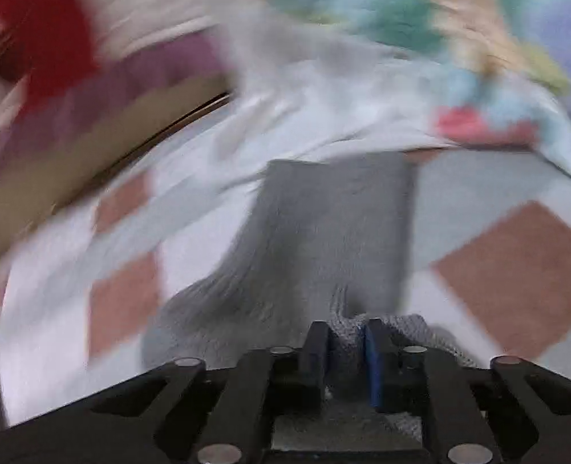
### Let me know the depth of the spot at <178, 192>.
33.8cm.

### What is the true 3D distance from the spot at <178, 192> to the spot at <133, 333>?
13.0cm.

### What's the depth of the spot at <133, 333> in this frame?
24.9cm.

